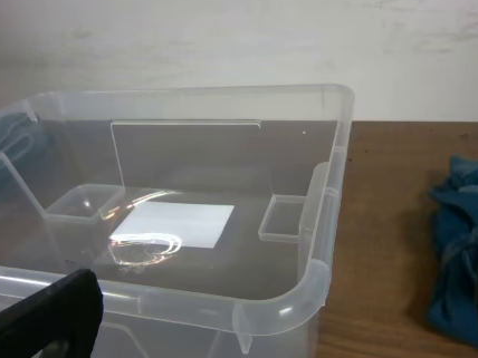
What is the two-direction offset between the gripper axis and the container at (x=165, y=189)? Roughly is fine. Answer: Left 14 cm, down 16 cm
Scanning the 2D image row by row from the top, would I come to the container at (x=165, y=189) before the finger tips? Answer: Yes
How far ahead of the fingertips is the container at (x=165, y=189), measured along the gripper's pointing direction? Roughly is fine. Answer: 34 cm
